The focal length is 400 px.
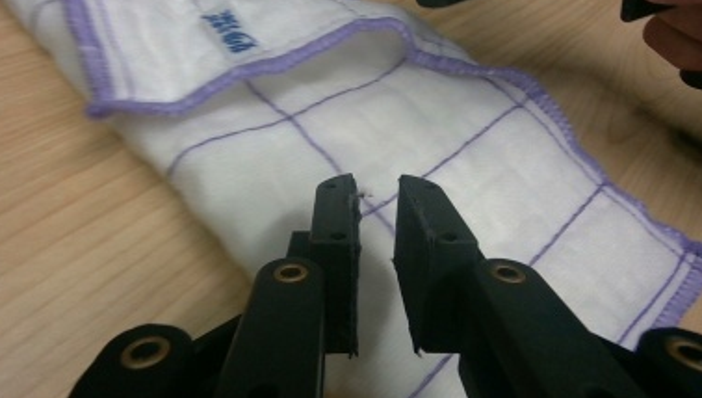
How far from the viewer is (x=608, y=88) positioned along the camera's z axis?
21.6 centimetres

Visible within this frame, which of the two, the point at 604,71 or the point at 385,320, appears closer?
the point at 385,320

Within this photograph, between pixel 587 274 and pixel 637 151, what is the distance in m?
0.084

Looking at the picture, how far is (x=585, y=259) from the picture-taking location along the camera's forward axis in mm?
150

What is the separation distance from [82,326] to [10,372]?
0.017m

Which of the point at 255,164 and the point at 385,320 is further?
the point at 255,164

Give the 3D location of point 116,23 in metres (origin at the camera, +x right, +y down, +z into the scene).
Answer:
(-0.077, -0.058, 0.129)

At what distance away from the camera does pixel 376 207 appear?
13.8 centimetres

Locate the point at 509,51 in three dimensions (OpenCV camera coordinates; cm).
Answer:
(8.4, -7.8, 21.5)

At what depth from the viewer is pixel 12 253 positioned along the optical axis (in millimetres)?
108

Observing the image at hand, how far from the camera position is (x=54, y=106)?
0.135m

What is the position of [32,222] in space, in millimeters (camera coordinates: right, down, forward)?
(-93, 7, 113)

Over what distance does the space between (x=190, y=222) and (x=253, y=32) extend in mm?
68

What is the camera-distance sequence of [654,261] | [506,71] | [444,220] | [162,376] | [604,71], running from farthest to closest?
[604,71], [506,71], [654,261], [444,220], [162,376]

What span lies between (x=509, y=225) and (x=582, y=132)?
0.076m

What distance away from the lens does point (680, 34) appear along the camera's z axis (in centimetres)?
15.9

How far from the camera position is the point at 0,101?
0.433 ft

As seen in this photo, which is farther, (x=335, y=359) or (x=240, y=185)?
(x=240, y=185)

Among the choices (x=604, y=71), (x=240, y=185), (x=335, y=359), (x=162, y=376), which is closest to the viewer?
(x=162, y=376)

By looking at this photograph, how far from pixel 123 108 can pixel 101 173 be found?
2.5 centimetres

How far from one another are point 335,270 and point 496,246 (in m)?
0.089

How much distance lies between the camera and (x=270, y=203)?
120 mm

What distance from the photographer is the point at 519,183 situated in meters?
0.161
